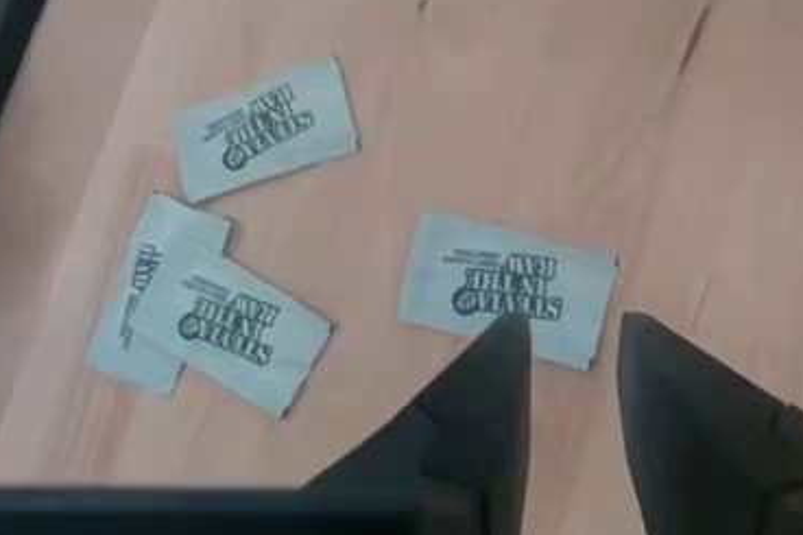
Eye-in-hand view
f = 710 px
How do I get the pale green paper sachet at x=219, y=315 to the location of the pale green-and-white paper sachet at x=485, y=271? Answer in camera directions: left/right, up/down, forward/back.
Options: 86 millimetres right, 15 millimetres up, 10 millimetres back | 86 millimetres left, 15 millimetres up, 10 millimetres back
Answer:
86 millimetres right, 15 millimetres up, 10 millimetres back
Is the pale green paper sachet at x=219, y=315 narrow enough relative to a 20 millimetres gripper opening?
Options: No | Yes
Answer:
No
